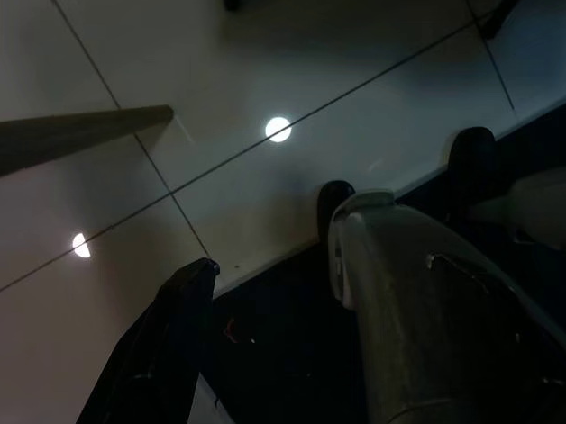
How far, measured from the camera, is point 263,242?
26.69 inches

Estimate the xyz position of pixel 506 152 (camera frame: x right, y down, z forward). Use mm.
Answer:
(399, -106, 648)

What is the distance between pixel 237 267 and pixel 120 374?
62.5 cm

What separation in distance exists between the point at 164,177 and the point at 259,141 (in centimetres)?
18.2

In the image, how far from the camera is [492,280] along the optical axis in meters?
0.09

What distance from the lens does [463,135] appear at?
2.033ft

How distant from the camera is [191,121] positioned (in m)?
0.65

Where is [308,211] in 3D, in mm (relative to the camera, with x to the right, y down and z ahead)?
(47, -2, 670)

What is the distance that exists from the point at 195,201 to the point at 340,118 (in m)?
0.30

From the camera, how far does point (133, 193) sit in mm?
670

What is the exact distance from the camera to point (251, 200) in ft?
2.19

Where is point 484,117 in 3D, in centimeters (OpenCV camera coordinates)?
(35.2, -16.5, 63.6)

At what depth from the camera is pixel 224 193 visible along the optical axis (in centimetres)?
66.7

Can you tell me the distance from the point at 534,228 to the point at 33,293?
82.7cm

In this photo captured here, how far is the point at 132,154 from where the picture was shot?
658 mm

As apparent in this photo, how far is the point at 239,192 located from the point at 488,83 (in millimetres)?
474

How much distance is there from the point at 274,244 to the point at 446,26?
18.85 inches

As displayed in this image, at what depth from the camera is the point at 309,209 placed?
2.195 feet
